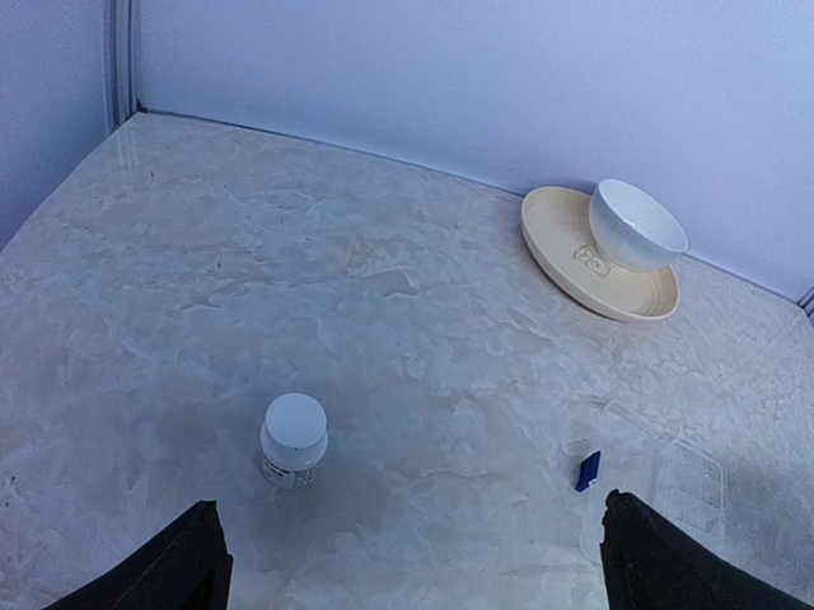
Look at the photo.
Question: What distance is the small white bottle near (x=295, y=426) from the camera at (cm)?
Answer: 19.3

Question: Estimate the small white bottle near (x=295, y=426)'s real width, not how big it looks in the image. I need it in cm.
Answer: 3.1

